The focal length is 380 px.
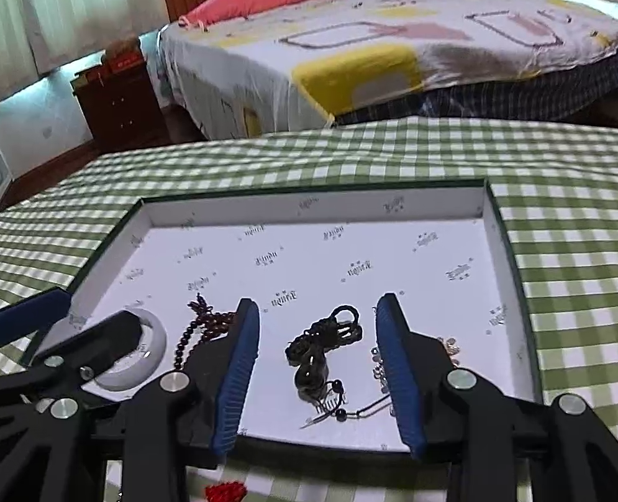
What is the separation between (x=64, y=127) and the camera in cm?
206.1

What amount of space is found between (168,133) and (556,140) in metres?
2.11

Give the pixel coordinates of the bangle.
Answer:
(141, 361)

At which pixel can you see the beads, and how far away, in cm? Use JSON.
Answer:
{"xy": [197, 330], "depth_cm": 26.4}

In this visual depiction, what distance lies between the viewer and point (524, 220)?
28.3 centimetres

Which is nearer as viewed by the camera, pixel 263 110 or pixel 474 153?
pixel 474 153

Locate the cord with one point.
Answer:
[322, 342]

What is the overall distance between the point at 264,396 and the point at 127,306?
0.498ft

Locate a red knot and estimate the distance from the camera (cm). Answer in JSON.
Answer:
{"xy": [225, 497], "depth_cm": 16.2}

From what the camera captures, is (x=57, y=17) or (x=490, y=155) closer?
(x=490, y=155)

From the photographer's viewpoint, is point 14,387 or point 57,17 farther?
point 57,17

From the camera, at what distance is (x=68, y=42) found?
1.72 metres

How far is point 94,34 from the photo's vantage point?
5.888ft

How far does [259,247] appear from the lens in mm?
322

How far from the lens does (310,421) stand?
19.8cm

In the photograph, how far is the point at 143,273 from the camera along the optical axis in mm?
324

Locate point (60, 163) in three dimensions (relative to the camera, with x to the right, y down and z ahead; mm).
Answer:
(-1711, -561, 2156)

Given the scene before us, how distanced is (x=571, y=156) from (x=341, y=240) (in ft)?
1.03

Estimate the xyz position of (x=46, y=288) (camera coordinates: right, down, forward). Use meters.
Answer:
(-0.280, 0.047, 0.337)

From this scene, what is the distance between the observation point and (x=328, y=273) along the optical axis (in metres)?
0.28

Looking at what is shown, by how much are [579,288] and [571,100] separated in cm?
90.0
